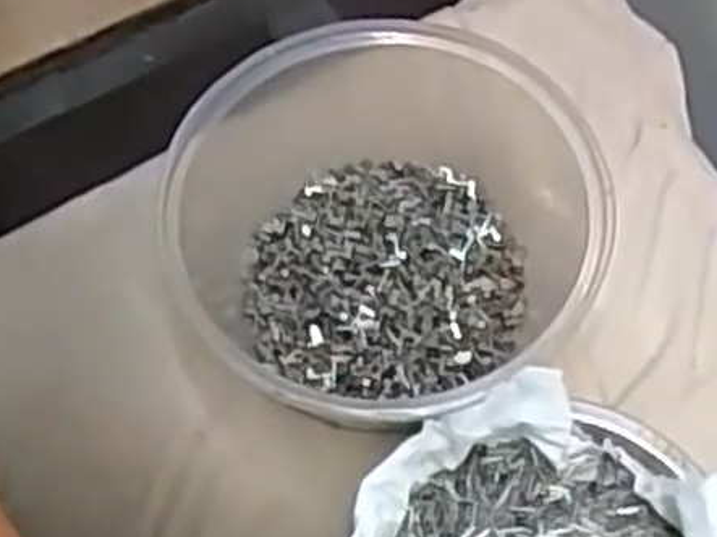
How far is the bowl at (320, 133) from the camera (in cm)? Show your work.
Edges: (160, 224), (615, 224)
Real span ≈ 15.8 cm
Span in pixels = 615 − 160 = 455 px
Focal length ≈ 1110 px
Depth = focal length × real span / span in pixels = 1110 × 15.8 / 455 = 38.5 cm
